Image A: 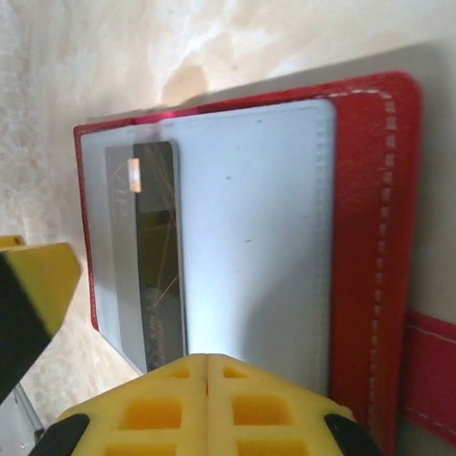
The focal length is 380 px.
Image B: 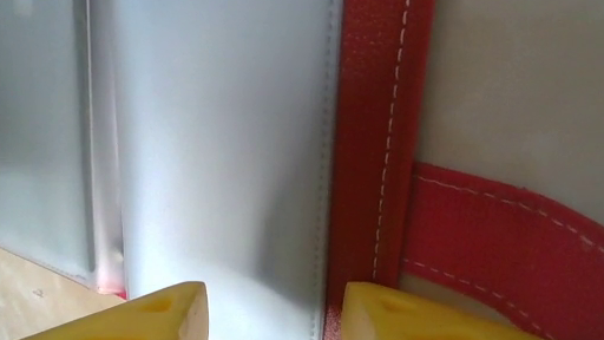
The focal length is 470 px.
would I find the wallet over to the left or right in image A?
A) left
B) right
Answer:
B
